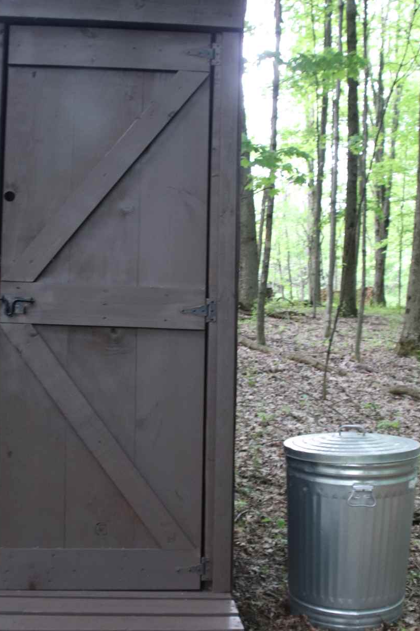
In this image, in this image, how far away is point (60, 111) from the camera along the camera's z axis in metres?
3.47

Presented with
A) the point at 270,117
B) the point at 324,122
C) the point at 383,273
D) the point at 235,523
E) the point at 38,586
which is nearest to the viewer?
the point at 38,586

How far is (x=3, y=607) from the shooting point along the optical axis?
3.13 meters

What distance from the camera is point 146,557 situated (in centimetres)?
332

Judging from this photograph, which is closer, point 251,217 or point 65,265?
point 65,265

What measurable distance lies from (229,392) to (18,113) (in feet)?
5.77

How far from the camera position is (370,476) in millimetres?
3589

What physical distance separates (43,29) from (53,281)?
126 centimetres

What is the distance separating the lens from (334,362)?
31.8 feet

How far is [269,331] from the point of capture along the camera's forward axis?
1214cm

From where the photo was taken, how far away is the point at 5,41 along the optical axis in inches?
137

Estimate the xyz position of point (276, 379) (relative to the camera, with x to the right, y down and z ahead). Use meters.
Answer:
(0.86, 0.83, 8.64)

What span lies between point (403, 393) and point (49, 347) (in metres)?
5.92

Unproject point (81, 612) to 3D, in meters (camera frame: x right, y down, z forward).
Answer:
(-0.61, 1.41, 3.09)

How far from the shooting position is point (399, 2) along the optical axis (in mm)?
20233

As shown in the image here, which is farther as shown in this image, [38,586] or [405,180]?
[405,180]

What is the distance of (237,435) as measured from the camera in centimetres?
681

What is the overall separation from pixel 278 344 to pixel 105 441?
300 inches

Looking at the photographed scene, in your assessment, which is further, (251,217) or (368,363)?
(251,217)

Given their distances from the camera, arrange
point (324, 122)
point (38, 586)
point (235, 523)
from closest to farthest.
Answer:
point (38, 586) < point (235, 523) < point (324, 122)

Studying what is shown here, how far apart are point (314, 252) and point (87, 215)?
14.7m

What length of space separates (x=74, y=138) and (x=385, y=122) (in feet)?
78.5

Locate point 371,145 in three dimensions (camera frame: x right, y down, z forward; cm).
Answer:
(494, -516, 2106)
